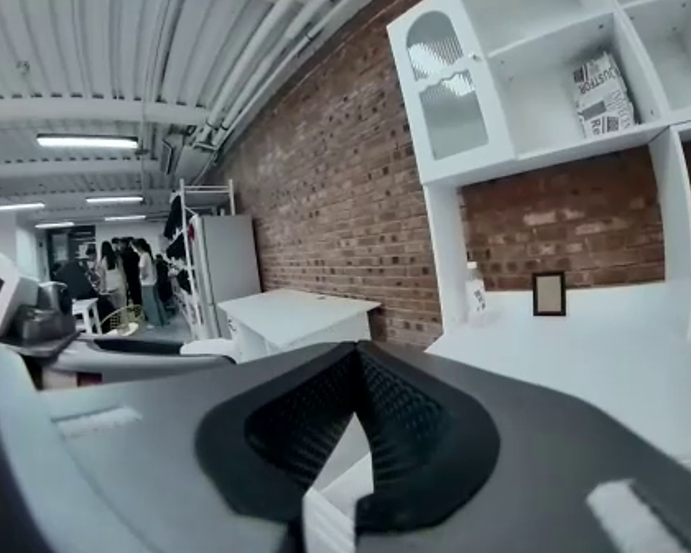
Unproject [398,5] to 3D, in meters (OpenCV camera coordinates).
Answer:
(0.266, -1.342, 0.763)

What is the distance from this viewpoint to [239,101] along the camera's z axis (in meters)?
1.701

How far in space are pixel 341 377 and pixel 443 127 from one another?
0.726 m

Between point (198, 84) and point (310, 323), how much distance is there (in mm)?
2515

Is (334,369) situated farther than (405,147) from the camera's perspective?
No

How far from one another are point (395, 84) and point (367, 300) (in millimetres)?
1158

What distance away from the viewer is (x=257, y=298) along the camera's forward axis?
6.216 ft

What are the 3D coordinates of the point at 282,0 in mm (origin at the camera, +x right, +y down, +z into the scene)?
(-374, -1437, 793)

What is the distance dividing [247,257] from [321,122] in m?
1.444

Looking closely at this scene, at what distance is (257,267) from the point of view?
99.43 inches

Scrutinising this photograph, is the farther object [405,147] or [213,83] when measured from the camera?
[213,83]

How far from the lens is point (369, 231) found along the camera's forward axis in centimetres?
130.2

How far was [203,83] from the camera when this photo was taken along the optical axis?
1.774 meters

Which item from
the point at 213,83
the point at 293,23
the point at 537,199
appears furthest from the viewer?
the point at 213,83

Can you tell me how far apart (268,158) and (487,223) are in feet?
6.102

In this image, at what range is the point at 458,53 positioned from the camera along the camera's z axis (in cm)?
47.3

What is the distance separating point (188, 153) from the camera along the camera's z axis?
8.927 feet

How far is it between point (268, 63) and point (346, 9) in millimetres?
685

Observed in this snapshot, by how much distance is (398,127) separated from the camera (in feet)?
3.285

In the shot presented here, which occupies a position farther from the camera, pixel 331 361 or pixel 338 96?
pixel 338 96

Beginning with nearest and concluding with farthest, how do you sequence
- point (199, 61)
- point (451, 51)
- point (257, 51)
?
point (451, 51)
point (257, 51)
point (199, 61)

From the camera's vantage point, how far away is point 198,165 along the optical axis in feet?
10.387

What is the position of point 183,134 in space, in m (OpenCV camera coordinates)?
(-2.183, -1.752, 2.573)
